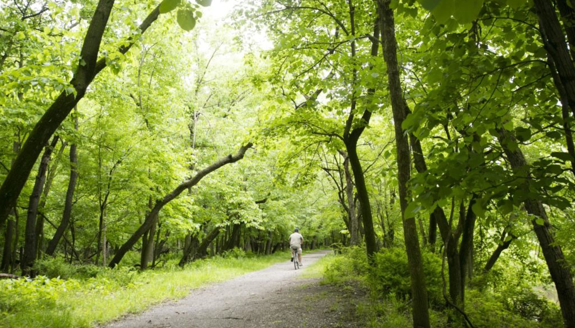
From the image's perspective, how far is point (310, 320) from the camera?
5.19 meters

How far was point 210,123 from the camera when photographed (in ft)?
55.0

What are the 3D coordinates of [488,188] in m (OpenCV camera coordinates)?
(1.39, 0.17, 2.22)

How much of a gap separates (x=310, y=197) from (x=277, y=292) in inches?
691

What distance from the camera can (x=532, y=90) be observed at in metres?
2.77

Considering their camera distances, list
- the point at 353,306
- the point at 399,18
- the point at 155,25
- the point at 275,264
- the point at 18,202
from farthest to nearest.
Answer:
the point at 275,264
the point at 18,202
the point at 155,25
the point at 353,306
the point at 399,18

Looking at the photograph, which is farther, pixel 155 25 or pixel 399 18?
pixel 155 25

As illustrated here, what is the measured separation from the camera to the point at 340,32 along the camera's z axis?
7.72 meters

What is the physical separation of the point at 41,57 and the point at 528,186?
6376 mm

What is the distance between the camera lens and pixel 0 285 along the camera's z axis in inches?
257

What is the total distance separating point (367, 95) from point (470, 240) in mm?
2751

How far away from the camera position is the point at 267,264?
19.4 meters

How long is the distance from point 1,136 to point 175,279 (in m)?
7.66

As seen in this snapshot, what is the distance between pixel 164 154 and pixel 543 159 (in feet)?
35.3

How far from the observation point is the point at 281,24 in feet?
24.2

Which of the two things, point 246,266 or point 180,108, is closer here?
point 180,108

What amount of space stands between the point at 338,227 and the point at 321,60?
2418cm

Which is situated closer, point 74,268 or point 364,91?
point 364,91

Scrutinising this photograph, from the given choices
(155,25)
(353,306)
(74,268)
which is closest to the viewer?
(353,306)

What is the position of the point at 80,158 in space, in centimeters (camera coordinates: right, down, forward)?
(-855, -23, 1310)

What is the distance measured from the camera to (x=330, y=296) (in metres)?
6.78

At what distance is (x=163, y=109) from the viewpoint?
12.4 metres

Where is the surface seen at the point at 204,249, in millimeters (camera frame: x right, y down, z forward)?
(-5143, 5284, 19757)
